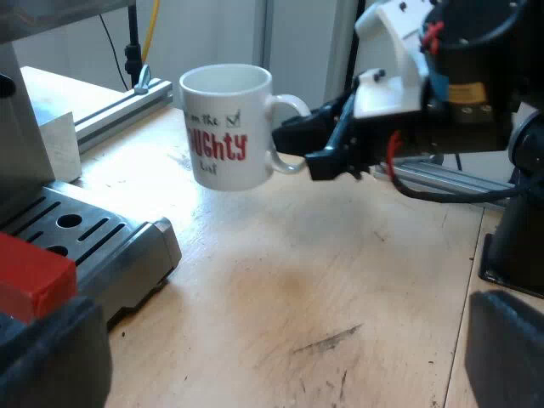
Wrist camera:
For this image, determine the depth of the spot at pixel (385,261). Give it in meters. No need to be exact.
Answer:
0.50
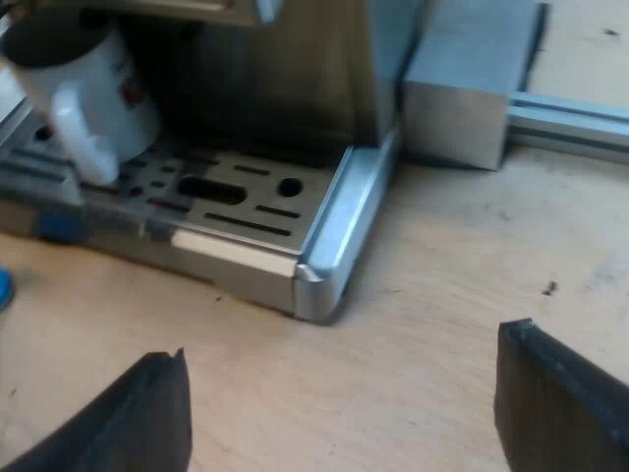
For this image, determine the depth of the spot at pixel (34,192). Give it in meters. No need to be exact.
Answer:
0.46
